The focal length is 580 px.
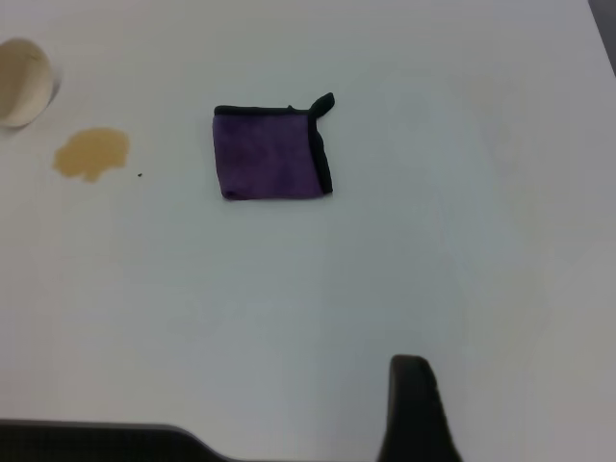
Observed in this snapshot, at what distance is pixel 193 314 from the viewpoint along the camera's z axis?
1.685 feet

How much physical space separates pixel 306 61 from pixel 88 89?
24.8cm

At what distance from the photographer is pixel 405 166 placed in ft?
1.98

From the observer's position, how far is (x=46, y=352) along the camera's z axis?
1.620 feet

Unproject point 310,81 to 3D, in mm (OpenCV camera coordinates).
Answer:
(9, -176, 667)

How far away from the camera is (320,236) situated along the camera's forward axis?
1.829 ft

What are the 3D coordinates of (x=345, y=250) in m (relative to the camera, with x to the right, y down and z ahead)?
(0.040, 0.014, 0.549)

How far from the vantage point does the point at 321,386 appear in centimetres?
48.1

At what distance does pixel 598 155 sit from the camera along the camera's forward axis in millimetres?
615

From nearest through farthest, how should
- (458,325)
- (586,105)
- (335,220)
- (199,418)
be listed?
1. (199,418)
2. (458,325)
3. (335,220)
4. (586,105)

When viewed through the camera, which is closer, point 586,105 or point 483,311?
point 483,311

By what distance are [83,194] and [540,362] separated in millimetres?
448

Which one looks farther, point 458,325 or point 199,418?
point 458,325

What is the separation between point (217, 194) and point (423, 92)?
26.4 centimetres

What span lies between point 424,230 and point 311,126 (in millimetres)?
164

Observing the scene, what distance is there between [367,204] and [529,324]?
0.604 ft

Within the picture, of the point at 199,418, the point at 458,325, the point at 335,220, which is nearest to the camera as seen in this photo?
the point at 199,418

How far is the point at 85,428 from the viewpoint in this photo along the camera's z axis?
46.1 centimetres

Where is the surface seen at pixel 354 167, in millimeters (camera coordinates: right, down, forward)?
(53, -70, 602)

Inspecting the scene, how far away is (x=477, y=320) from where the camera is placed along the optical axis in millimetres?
514

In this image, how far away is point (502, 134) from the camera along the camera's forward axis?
629mm

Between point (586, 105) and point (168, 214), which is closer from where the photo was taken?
point (168, 214)

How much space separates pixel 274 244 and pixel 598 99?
0.40m
